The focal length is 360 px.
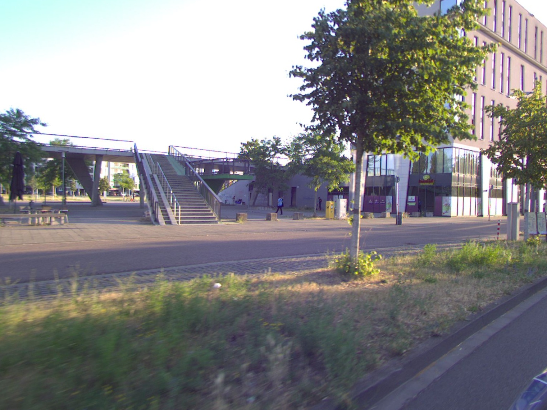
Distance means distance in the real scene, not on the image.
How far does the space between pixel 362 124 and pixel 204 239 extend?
834 cm

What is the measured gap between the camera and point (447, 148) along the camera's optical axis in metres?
37.0

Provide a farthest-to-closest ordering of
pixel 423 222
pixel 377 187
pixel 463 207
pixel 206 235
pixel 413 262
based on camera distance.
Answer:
1. pixel 377 187
2. pixel 463 207
3. pixel 423 222
4. pixel 206 235
5. pixel 413 262

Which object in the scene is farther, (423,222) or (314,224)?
(423,222)

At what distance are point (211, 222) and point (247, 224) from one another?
202 centimetres

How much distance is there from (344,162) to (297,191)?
25.5 metres

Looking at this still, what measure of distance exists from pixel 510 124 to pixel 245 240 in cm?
988

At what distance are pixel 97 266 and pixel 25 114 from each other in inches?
1082

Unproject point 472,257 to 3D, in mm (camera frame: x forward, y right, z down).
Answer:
(8601, 4647, 1184)

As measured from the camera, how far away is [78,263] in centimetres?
829

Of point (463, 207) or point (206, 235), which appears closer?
point (206, 235)

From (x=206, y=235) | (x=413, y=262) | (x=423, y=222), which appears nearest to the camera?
(x=413, y=262)

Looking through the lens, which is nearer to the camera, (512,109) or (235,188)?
(512,109)

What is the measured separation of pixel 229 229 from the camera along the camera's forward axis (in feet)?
54.0

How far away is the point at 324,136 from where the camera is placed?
7.22 meters

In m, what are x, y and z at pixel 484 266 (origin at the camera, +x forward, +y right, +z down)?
(7.67, 4.39, 1.24)

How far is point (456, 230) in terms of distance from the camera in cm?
2014

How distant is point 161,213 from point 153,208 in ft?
2.76

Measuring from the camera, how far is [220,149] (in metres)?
47.0

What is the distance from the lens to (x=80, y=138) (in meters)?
36.9

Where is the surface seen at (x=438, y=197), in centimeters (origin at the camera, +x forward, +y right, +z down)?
(3724, 1686, -73)

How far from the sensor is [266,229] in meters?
17.3

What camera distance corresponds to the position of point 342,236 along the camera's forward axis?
15.8 m
